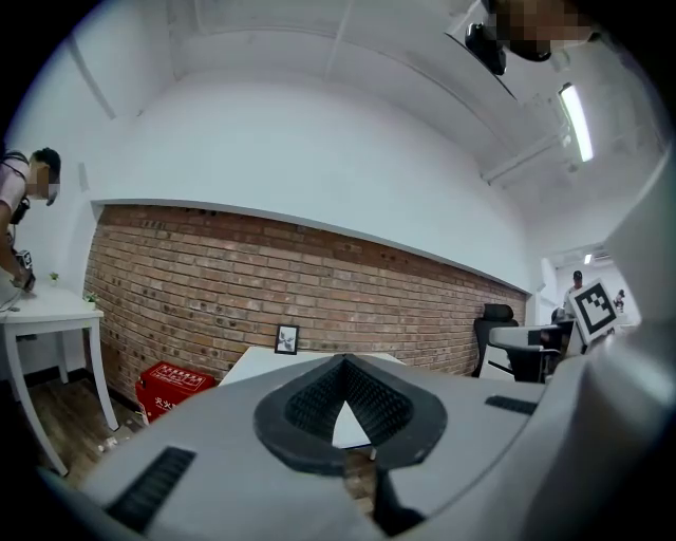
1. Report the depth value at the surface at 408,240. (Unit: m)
0.920 m
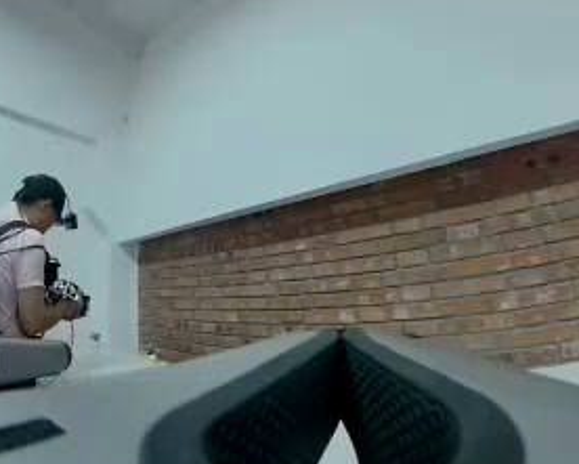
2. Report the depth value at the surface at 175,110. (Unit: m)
1.868 m
